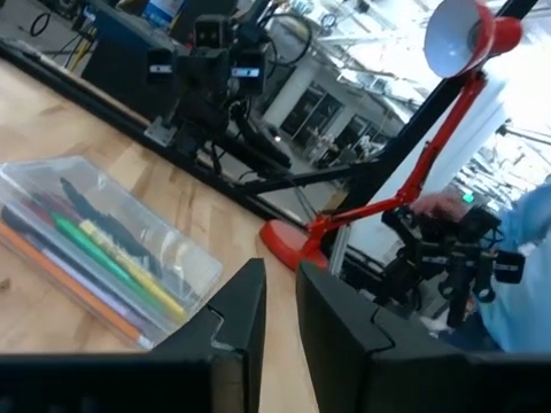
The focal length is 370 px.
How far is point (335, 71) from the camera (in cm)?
372.6
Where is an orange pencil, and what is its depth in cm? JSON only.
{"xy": [21, 244], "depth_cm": 28.8}
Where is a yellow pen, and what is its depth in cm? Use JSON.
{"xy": [102, 240], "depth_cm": 34.9}
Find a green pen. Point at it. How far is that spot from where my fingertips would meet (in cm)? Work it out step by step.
Where the fingertips would meet: at (282, 275), depth ≈ 11.0 cm
Green pen: at (67, 228), depth ≈ 33.1 cm
Ahead = object depth - fingertip depth = 33.1 - 11.0 = 22.1 cm
Right of the fingertips ≈ -17.2 cm
Down from the fingertips ≈ -0.2 cm
Total distance = √(ahead² + right² + down²) = √(22.1² + (-17.2)² + (-0.2)²) = 28.0 cm
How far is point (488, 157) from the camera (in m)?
3.677
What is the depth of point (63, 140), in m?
0.449
